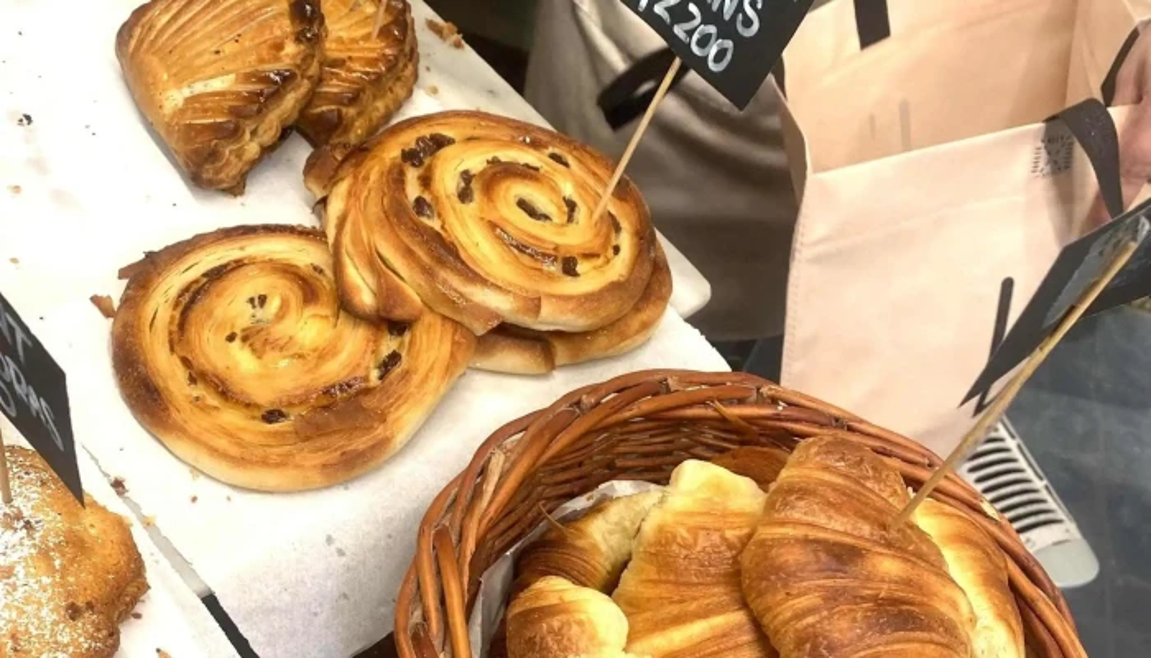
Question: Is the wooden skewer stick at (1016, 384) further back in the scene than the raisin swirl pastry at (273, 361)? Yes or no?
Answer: No.

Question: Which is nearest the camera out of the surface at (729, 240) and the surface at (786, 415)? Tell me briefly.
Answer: That would be the surface at (786, 415).

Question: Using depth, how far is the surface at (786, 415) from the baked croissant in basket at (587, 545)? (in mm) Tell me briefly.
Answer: Straight line: 77 mm.

